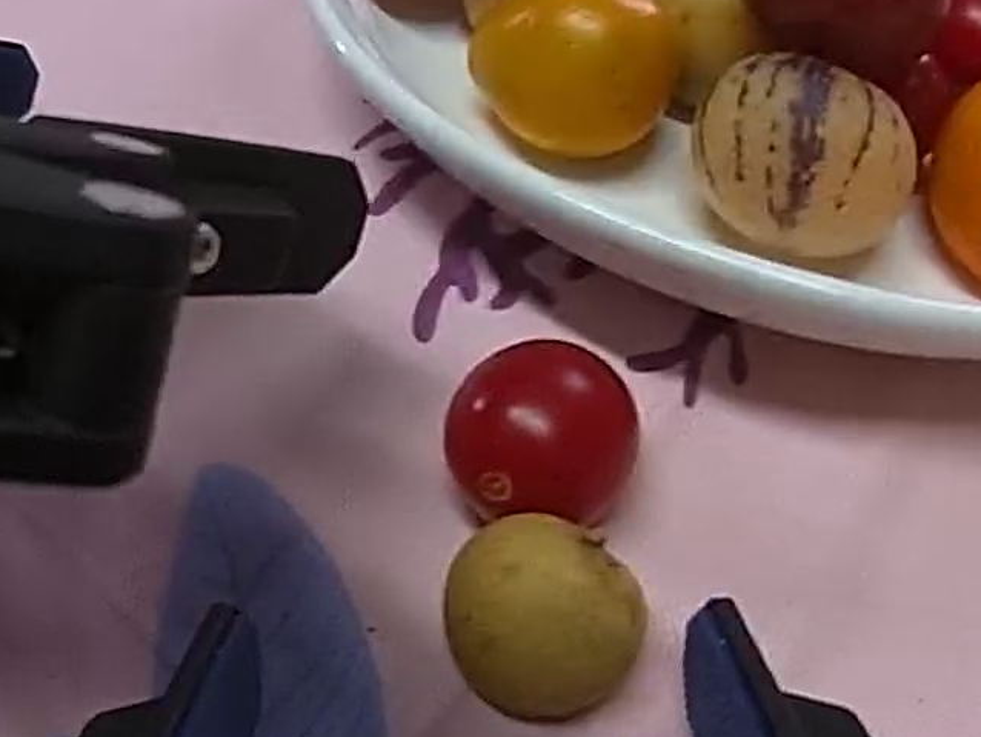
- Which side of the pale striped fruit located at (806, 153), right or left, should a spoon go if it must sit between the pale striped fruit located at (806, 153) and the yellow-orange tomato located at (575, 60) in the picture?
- Left.
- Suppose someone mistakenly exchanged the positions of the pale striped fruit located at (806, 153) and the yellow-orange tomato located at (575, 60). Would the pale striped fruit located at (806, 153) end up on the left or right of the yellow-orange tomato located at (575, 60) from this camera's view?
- Left.
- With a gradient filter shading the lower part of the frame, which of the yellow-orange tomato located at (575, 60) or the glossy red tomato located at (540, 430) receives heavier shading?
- The glossy red tomato.
